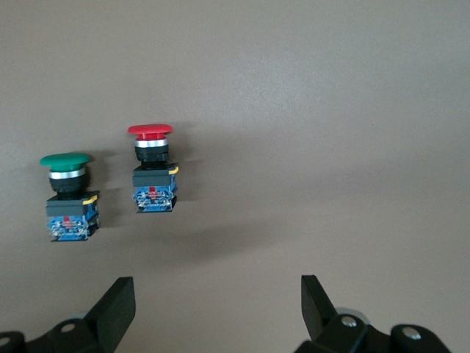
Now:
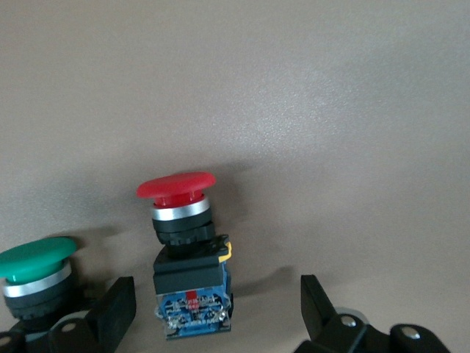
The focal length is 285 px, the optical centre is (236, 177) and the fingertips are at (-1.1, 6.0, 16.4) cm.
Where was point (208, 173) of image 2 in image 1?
[169, 125]
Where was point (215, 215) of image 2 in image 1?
[171, 150]
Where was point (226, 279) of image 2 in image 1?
[173, 186]
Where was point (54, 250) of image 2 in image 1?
[77, 157]
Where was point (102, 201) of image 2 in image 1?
[105, 134]
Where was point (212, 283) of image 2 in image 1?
[164, 184]
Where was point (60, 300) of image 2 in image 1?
[79, 185]
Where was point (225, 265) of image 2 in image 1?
[173, 178]
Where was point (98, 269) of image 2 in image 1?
[100, 175]
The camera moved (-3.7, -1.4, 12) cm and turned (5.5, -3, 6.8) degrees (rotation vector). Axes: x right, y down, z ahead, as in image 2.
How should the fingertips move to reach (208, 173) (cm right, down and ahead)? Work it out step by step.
Match in image 1: (169, 125)
Lens distortion: small
Corrected for the turn = (169, 125) rotated by (-5.5, 3, -6.8) degrees = (181, 160)
Shift in x = 181 − 208 = -27 px
Pixels from centre = 181 − 236 = -55 px
Depth = (focal length × move right − pixels from centre × move ahead) / shift = (285 × (-3.7) − (-55) × 12) / (-27) = (-1054.5 − (-660)) / (-27) = -394.5 / (-27) = 14.6 cm
Right of the camera = (x − centre x) × depth / focal length = (208 − 236) × 14.6 / 285 = -1.4 cm
Down from the camera = (y − centre y) × depth / focal length = (173 − 177) × 14.6 / 285 = -0.2 cm
From the fingertips = (right, down, depth) − fingertips = (-1.4, -0.2, 14.6) − (-1.1, 6.0, 16.4) = (-0.3, -6.2, -1.8) cm
If I closed now, would that point be between the fingertips? no
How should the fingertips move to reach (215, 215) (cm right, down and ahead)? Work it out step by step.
Match in image 1: (171, 150)
Lens distortion: small
Corrected for the turn = (171, 150) rotated by (-5.5, 3, -6.8) degrees = (186, 184)
Shift in y = 184 − 215 = -31 px
Pixels from centre = 184 − 177 = 7 px
Depth = (focal length × move down − pixels from centre × move ahead) / shift = (285 × (-1.4) − 7 × 12) / (-31) = (-399 − 84) / (-31) = -483 / (-31) = 15.6 cm
Right of the camera = (x − centre x) × depth / focal length = (215 − 236) × 15.6 / 285 = -1.1 cm
Down from the camera = (y − centre y) × depth / focal length = (215 − 177) × 15.6 / 285 = 2.1 cm
From the fingertips = (right, down, depth) − fingertips = (-1.1, 2.1, 15.6) − (-1.1, 6.0, 16.4) = (0.0, -3.9, -0.8) cm
If I closed now, would that point be between the fingertips? no
